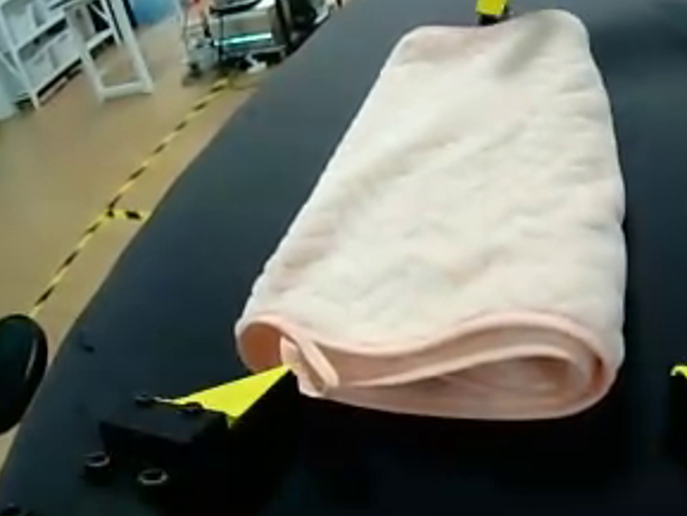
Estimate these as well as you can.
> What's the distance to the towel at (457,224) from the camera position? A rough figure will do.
About 9 in.
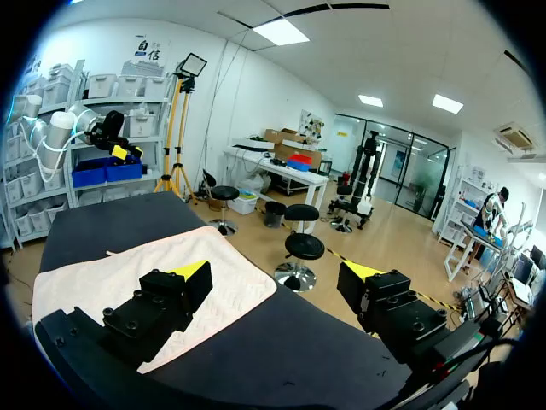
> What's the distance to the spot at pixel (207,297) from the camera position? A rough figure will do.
About 13 in.
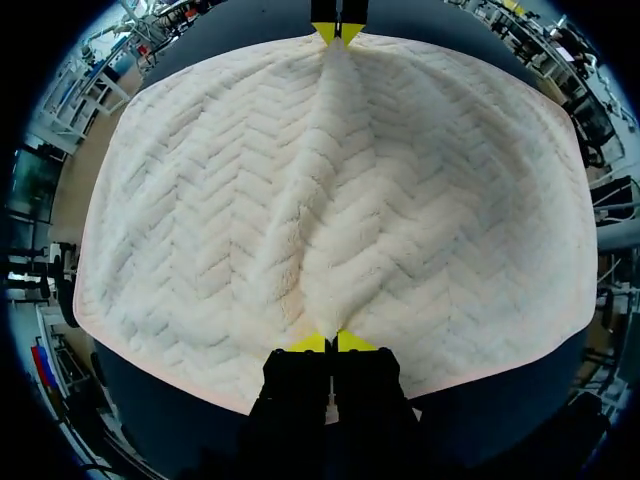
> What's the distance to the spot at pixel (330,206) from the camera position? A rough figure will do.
About 5 in.
